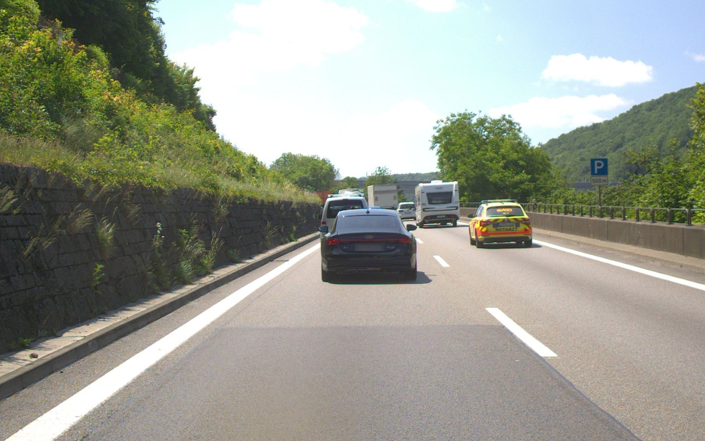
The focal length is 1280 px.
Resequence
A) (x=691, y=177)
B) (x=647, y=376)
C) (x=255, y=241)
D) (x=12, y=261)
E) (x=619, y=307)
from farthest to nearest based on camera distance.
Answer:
(x=691, y=177) > (x=255, y=241) > (x=619, y=307) > (x=12, y=261) > (x=647, y=376)

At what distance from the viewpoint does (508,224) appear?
131 ft

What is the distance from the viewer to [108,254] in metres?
16.9

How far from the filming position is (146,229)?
20417mm

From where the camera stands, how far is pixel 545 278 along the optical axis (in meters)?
26.1

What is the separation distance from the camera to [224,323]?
1658 centimetres

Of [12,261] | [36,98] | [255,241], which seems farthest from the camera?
[255,241]

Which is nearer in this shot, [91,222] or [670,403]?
[670,403]

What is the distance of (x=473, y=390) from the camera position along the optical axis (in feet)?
34.7

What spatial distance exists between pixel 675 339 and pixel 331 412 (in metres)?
6.41

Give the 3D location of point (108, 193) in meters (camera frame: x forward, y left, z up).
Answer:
(18.18, 3.47, 0.38)

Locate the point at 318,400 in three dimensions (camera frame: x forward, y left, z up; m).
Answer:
(10.08, 0.27, -1.41)

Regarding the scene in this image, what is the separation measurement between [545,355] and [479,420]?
4.11 m

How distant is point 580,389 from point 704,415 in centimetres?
144

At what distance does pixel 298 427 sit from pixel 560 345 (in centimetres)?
567

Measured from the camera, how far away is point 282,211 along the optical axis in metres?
46.4

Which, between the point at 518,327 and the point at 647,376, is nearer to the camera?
the point at 647,376

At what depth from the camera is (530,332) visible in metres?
15.3

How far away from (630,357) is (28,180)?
6.83 metres

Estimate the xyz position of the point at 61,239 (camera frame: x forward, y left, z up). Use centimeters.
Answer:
(1474, 336, -22)

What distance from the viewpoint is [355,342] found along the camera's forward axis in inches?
563

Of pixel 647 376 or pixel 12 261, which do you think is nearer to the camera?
pixel 647 376

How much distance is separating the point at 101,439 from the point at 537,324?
356 inches
